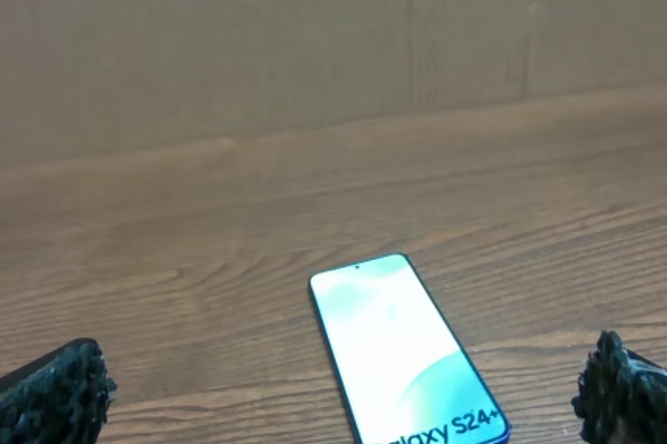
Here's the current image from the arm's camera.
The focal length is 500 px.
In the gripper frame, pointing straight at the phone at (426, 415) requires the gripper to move down.
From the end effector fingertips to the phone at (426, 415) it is 18.7 cm.
